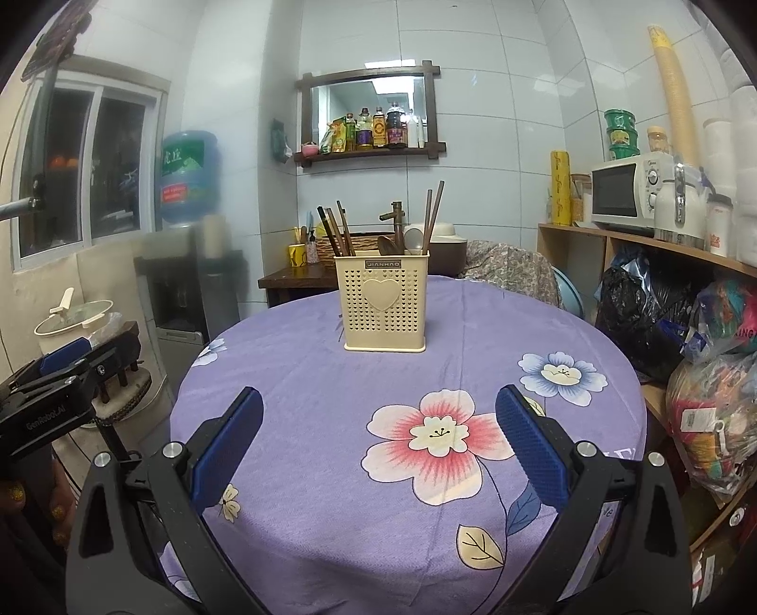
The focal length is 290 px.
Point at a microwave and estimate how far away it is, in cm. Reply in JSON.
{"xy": [619, 195], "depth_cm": 71.6}
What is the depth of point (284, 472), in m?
0.23
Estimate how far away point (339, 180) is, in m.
1.41
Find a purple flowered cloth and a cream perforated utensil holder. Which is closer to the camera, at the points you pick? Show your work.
Purple flowered cloth: at (379, 492), depth ≈ 20.9 cm
Cream perforated utensil holder: at (382, 291), depth ≈ 43.4 cm
Depths: 20.9 < 43.4
Answer: purple flowered cloth
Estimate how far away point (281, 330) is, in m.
0.56
